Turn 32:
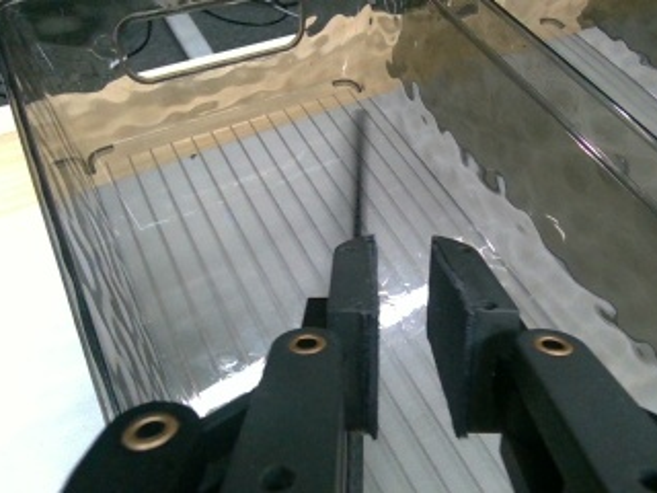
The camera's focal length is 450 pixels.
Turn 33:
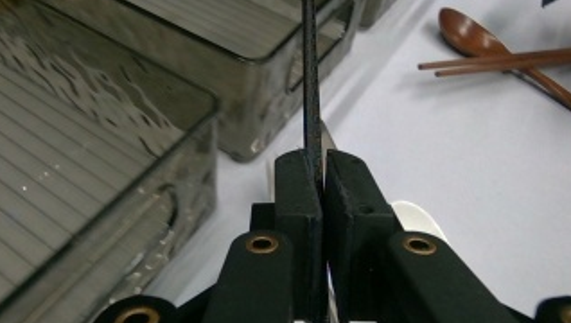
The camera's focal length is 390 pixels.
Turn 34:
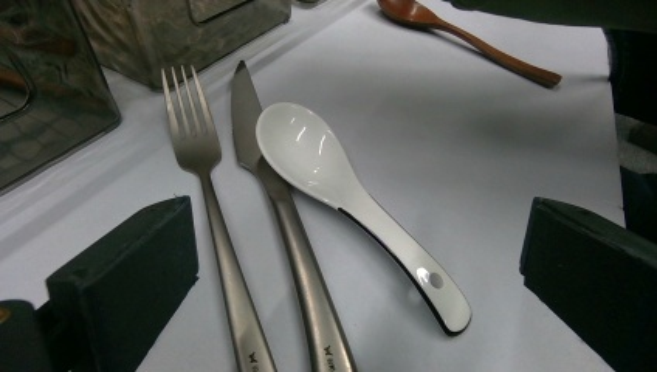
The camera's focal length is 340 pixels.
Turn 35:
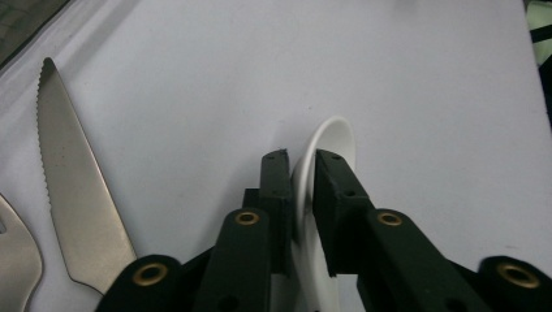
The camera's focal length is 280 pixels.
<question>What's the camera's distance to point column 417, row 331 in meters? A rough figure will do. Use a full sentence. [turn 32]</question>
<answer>The photo places point column 417, row 331 at a depth of 0.18 m.</answer>
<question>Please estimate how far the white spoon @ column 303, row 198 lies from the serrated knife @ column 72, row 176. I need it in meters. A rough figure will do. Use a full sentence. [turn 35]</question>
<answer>distance from the white spoon @ column 303, row 198 to the serrated knife @ column 72, row 176 is roughly 0.09 m</answer>
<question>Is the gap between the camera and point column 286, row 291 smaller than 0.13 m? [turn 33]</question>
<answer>yep</answer>
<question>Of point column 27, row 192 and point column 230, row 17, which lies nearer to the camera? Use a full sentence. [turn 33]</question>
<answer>Comparing point column 27, row 192 with point column 230, row 17, the nearer to the camera is point column 27, row 192.</answer>
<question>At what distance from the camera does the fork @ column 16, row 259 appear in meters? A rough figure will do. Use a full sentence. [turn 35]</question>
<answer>The fork @ column 16, row 259 has a depth from the camera of 0.09 m.</answer>
